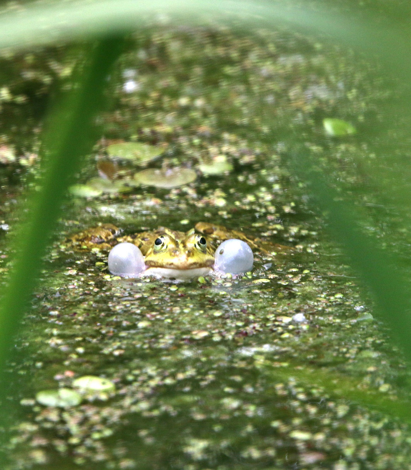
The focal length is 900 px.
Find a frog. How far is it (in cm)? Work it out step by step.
Position in the image: (174, 248)
Opposite edges: (70, 239), (288, 248)
Apparent size = sqrt((288 - 70)^2 + (248 - 239)^2) = 218 px
Real size ≈ 8.7 cm
Distance from the camera = focal length * real size / apparent size = 900 * 8.7 / 218 = 35.9 cm
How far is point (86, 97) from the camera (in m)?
0.154
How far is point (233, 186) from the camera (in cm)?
42.8
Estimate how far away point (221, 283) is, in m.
0.351
